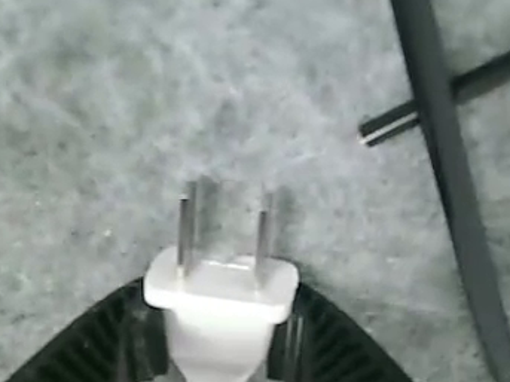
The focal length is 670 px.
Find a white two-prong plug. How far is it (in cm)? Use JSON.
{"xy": [226, 308], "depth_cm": 10.8}
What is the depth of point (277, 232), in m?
0.115
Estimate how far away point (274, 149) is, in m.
0.108
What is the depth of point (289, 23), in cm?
9.9
